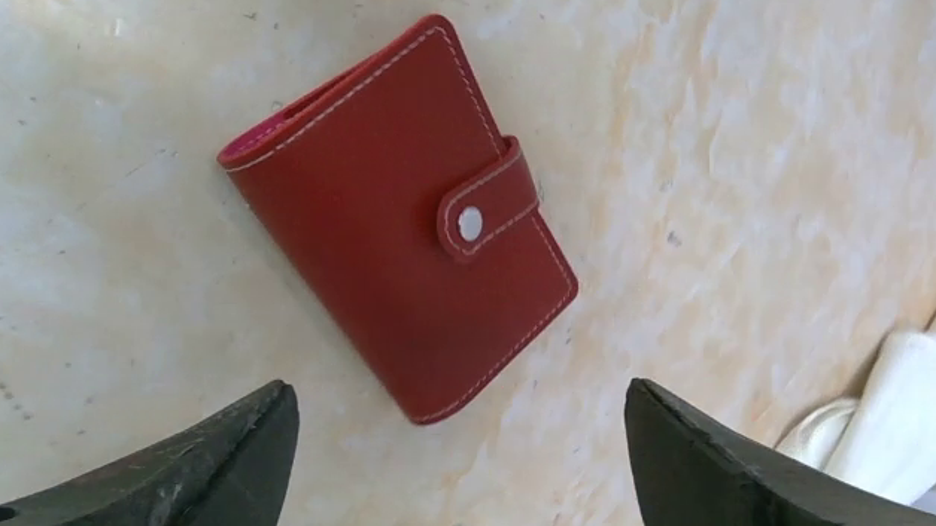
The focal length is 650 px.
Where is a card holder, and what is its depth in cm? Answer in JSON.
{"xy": [398, 222], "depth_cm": 17.5}
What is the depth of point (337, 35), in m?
0.18
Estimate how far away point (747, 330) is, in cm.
33.8
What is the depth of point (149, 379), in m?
0.17
